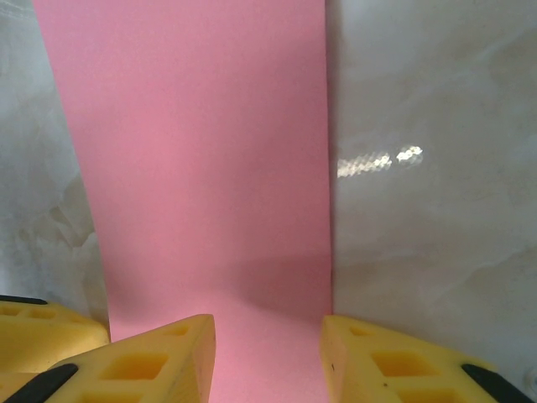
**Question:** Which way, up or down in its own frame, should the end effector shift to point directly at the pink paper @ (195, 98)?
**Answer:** You'd move up.

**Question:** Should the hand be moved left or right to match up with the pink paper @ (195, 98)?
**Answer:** Easy: left.

